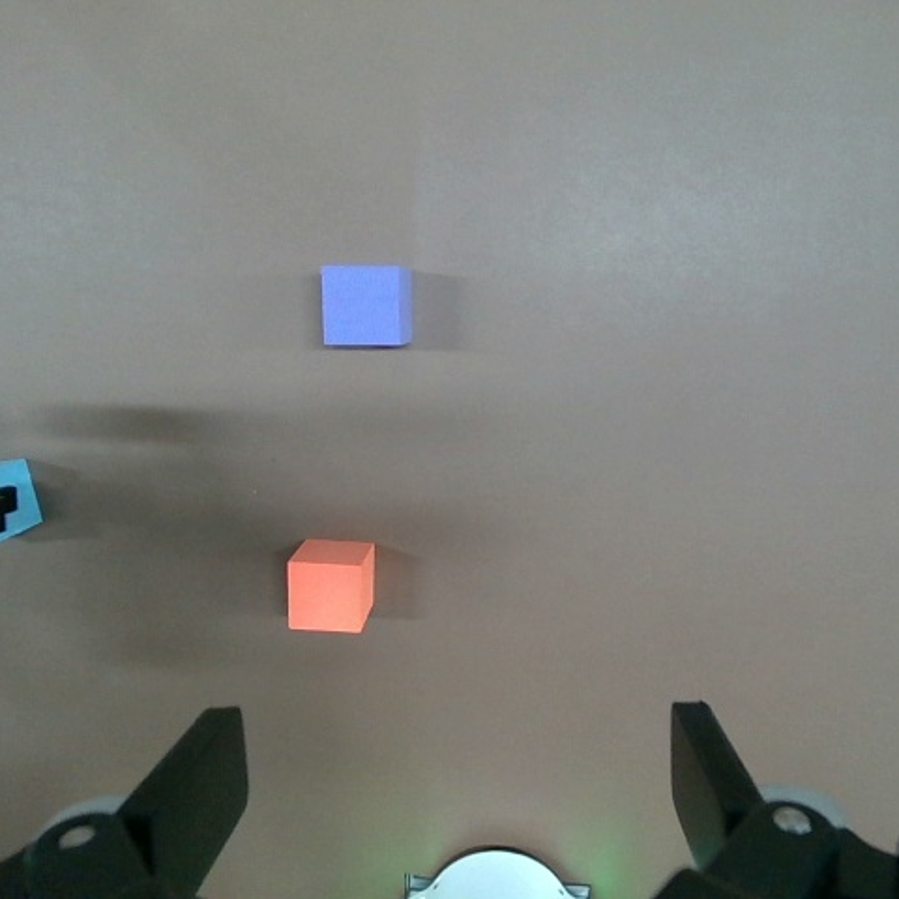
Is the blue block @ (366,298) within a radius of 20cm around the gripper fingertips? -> no
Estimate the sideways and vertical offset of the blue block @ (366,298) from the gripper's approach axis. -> left: 9.3cm; up: 13.1cm
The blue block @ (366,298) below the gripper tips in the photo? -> no
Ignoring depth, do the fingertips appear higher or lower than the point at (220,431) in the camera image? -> lower
